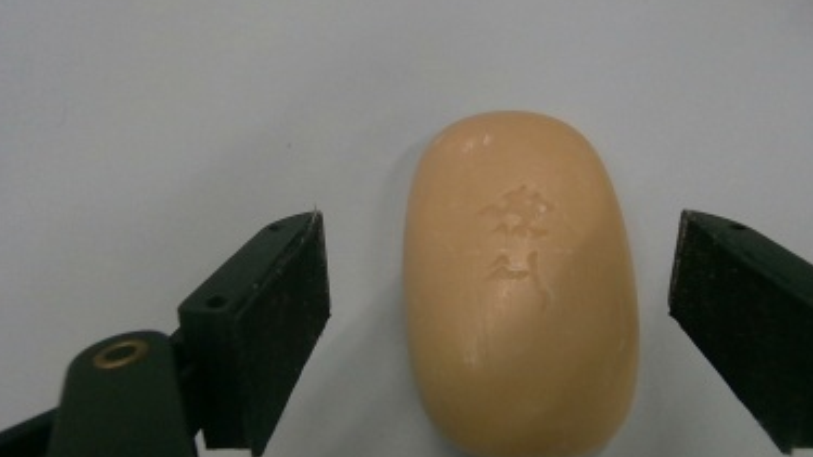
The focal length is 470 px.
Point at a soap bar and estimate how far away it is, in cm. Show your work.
Position in the image: (519, 289)
Endpoints: (406, 296), (631, 276)
Size in pixels = √((631 - 406)² + (296 - 276)²) = 226 px
Actual size ≈ 5.6 cm
Distance = focal length × actual size / size in pixels = 470 × 5.6 / 226 = 11.6 cm
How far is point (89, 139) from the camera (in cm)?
15.9
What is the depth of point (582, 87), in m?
0.163
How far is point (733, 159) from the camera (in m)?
0.151
